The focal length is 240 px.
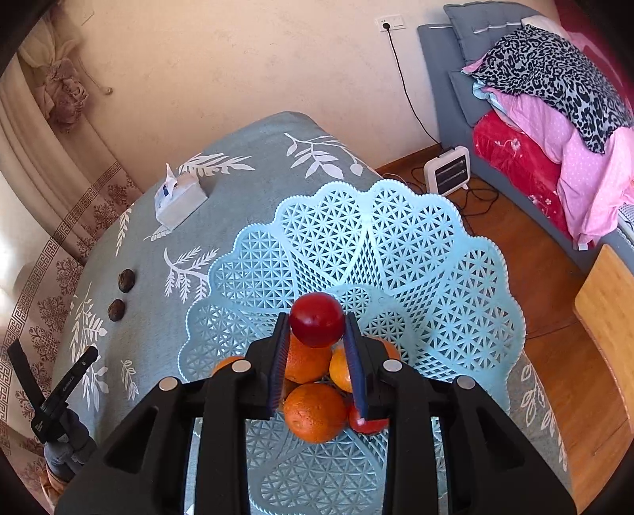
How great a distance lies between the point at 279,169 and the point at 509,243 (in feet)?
3.540

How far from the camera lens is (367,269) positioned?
18.3cm

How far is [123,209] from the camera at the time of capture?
3.065ft

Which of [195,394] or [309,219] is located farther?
[309,219]

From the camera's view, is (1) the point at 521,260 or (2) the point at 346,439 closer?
(2) the point at 346,439

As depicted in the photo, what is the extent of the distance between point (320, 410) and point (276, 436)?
4.9cm

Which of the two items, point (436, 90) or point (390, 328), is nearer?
point (390, 328)

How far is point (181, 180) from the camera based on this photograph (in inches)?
14.79

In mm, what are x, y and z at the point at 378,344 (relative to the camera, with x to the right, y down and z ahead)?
(27, 35, 94)

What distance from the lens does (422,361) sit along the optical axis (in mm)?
133

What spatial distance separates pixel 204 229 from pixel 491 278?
0.350m

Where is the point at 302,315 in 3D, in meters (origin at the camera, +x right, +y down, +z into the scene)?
(-0.006, 0.026, 0.115)

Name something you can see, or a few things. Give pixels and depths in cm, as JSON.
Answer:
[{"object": "red fruit", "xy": [317, 319], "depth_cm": 11.3}, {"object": "light blue lattice basket", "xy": [436, 253], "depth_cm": 14.0}]

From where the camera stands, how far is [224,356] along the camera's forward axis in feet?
0.560

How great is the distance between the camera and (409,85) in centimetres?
102.6

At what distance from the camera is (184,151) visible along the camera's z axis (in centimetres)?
98.3

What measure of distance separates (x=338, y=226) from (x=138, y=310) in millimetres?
319

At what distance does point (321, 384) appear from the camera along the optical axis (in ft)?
0.436
